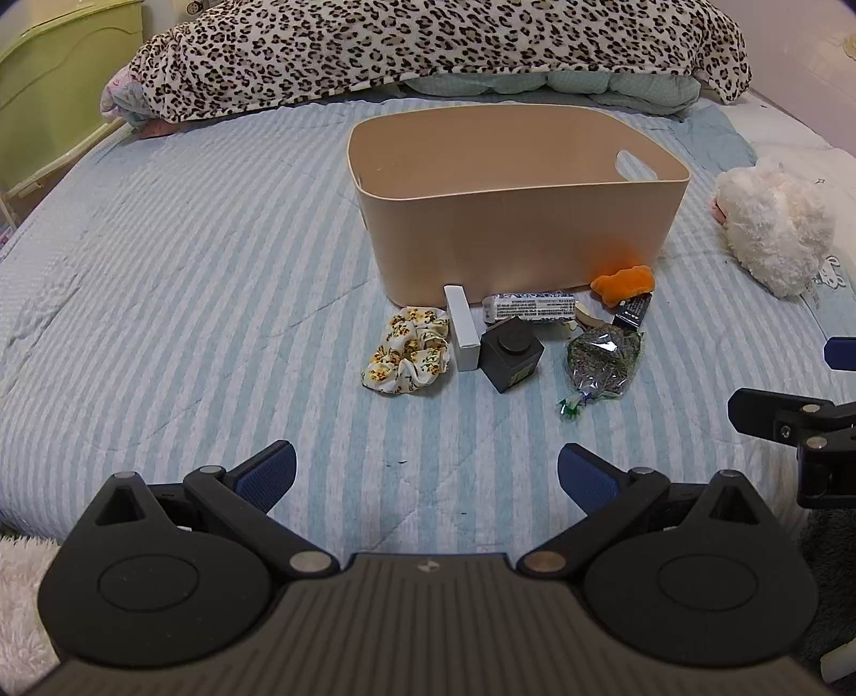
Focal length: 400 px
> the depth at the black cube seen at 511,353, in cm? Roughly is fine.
I'd say 26 cm.
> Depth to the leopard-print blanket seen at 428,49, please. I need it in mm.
That's 598 mm.
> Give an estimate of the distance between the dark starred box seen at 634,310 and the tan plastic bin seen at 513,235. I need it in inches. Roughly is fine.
Approximately 5 in.
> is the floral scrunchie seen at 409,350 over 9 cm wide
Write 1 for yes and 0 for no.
0
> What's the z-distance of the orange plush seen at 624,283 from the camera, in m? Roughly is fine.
It's roughly 0.30 m from the lens.
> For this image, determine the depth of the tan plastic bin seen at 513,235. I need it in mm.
274 mm, roughly.
